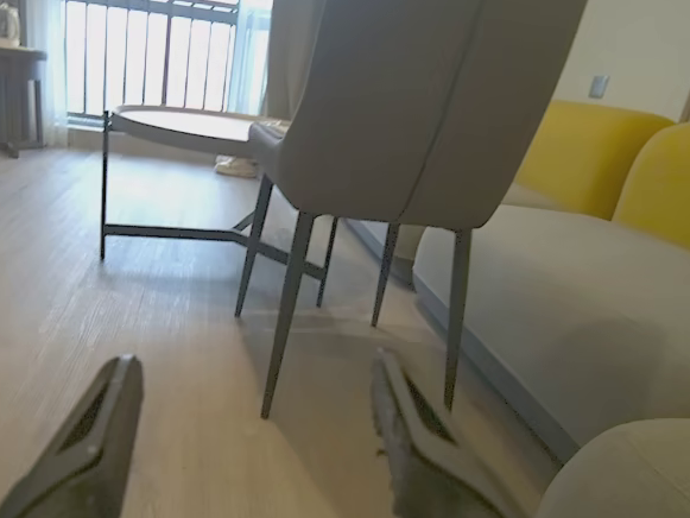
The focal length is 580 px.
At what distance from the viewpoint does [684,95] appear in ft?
7.345

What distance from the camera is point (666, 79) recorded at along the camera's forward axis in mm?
2336

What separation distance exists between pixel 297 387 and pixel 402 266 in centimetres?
86.9

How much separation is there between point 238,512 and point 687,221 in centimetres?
149.0

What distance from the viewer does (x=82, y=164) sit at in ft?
9.959

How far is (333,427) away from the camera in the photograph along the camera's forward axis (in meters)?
1.117

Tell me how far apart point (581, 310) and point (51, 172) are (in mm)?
2531

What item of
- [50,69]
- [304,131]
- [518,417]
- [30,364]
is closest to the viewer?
[304,131]

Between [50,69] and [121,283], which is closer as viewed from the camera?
[121,283]

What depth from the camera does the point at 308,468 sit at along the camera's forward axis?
38.69 inches

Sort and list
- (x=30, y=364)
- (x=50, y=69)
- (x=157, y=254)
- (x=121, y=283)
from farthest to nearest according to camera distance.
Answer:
(x=50, y=69) → (x=157, y=254) → (x=121, y=283) → (x=30, y=364)

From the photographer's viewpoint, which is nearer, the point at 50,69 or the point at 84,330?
the point at 84,330

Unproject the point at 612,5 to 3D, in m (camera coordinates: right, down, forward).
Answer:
(1.129, -1.082, 2.670)

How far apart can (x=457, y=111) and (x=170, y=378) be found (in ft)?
2.489

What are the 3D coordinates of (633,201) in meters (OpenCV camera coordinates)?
(0.884, -0.176, 1.920)

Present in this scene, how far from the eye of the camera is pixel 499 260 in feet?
4.503

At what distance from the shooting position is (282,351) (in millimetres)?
1100

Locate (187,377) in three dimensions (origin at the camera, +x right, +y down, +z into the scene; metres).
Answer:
(-0.336, 0.250, 1.189)

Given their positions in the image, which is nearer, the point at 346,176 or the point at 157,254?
the point at 346,176

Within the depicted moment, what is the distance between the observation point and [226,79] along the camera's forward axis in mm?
3748

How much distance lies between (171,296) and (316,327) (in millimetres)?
415

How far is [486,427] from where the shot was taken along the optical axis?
1.228 m

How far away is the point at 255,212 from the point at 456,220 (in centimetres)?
54.8
